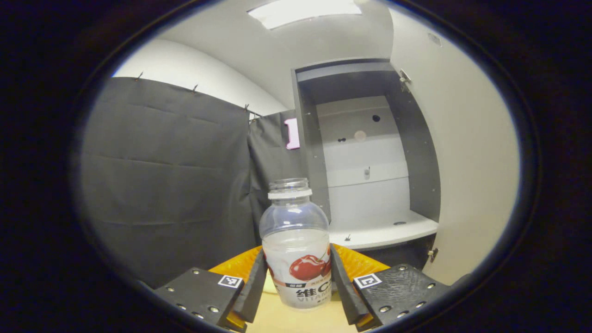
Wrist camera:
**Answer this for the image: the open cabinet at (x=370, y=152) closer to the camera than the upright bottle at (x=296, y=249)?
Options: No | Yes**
No

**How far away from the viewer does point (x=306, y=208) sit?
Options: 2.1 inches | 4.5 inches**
4.5 inches

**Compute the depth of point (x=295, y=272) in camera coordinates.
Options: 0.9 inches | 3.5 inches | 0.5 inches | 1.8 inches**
3.5 inches

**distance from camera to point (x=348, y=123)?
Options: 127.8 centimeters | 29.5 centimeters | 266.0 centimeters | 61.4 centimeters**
61.4 centimeters

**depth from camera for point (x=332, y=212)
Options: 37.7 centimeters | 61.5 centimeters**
61.5 centimeters

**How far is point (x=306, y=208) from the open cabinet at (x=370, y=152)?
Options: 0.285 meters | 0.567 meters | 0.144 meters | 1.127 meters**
0.567 meters

